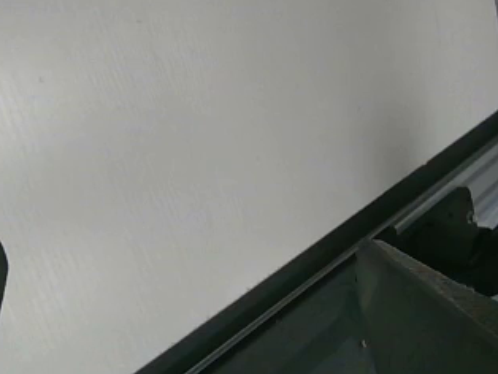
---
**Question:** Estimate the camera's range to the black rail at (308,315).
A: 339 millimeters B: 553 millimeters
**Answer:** B

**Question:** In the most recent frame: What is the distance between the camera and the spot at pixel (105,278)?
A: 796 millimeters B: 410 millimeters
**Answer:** B

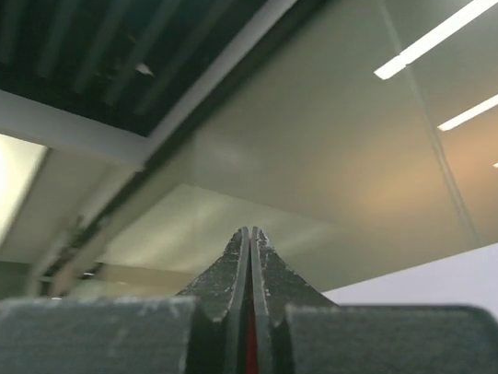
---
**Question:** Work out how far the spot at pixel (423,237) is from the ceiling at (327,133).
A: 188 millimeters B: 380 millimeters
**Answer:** B

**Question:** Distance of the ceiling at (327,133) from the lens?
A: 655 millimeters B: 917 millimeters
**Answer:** B

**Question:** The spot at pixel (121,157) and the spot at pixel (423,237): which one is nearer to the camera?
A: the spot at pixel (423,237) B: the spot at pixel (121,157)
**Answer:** A

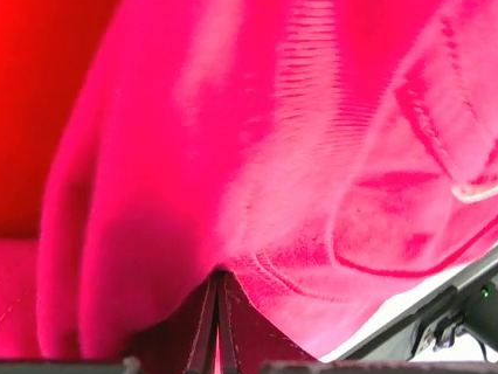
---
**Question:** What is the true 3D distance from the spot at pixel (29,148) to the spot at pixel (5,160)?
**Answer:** 7 millimeters

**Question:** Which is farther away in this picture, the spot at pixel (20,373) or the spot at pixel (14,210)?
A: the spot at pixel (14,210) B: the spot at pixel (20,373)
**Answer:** A

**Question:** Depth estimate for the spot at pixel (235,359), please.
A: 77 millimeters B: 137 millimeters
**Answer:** A

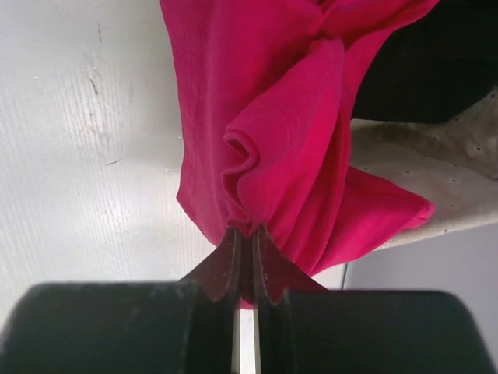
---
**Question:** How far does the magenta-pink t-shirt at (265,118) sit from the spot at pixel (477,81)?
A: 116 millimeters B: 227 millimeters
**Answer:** B

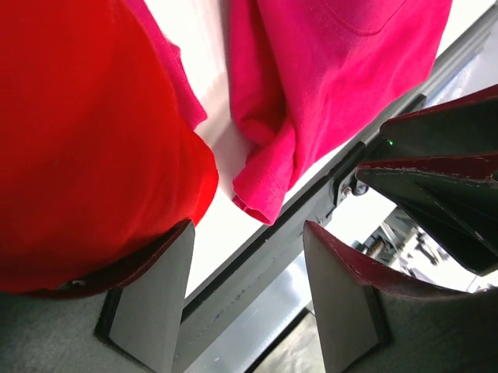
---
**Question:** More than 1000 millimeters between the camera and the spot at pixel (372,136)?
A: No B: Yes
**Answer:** A

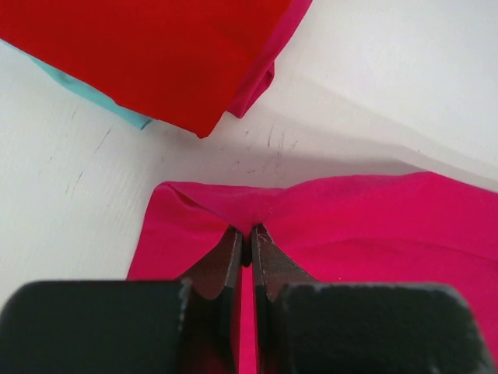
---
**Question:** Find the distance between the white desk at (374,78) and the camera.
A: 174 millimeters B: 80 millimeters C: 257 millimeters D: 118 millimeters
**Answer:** C

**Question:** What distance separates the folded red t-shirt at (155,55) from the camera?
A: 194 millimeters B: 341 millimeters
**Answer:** A

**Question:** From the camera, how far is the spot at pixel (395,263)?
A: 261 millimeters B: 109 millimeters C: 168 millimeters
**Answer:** A

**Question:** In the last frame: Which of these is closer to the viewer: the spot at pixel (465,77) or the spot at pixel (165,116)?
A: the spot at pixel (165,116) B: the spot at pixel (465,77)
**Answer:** A

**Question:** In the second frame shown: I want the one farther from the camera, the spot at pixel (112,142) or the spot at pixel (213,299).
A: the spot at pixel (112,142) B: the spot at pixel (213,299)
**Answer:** A

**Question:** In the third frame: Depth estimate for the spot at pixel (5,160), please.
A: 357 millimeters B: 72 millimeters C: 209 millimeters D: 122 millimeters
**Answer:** D

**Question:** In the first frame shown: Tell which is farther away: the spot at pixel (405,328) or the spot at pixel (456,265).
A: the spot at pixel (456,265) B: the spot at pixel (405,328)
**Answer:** A

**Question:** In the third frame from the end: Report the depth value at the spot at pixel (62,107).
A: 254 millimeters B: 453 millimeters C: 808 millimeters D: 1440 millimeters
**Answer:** A

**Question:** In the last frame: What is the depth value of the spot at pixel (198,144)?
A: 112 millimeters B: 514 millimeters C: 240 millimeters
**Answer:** C

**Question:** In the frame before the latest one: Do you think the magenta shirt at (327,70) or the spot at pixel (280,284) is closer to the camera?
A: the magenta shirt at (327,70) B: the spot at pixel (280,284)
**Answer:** A

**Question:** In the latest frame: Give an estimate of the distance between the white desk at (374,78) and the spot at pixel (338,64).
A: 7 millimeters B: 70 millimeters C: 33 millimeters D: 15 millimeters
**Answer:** C

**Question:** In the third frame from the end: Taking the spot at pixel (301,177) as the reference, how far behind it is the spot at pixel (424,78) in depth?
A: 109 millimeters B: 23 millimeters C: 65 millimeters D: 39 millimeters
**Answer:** A

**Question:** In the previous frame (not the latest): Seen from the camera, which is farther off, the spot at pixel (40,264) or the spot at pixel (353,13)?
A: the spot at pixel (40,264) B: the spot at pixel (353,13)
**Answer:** B

